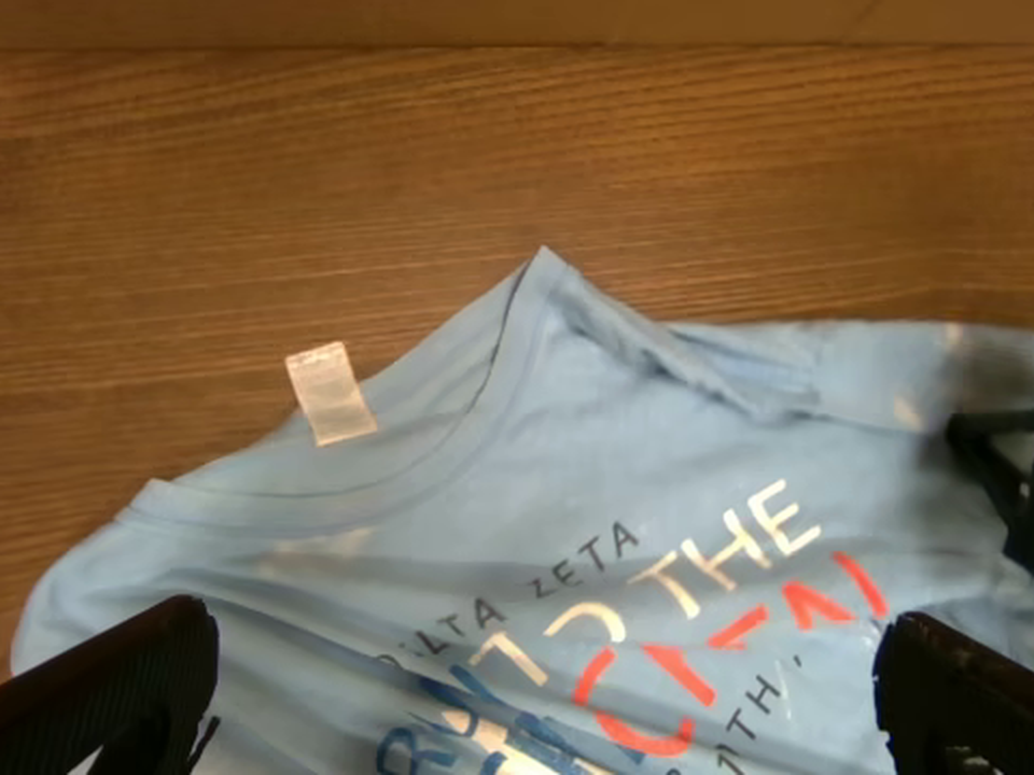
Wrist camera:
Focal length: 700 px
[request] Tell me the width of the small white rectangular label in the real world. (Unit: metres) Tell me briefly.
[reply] Approximately 0.027 meters.
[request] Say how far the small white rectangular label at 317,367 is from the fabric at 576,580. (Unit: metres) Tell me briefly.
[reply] 0.153 meters
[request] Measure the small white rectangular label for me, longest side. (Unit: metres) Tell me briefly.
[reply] It's 0.044 meters long.
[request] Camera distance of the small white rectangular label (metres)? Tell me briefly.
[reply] 0.320 meters from the camera.
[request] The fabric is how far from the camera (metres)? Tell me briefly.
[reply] I'd say 0.319 meters.
